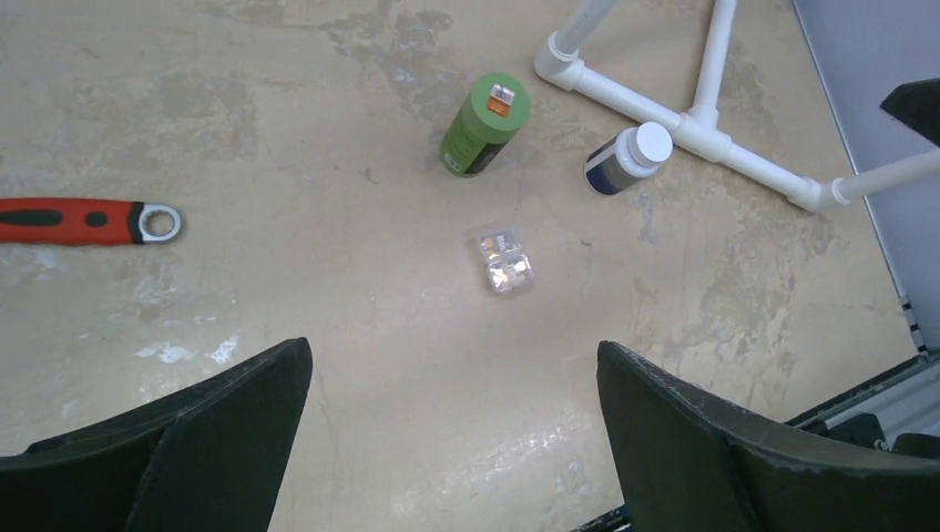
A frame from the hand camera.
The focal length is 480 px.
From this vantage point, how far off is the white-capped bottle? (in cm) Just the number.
44.9

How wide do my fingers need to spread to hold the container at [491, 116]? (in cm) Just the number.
4.6

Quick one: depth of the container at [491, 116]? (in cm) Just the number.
36.8

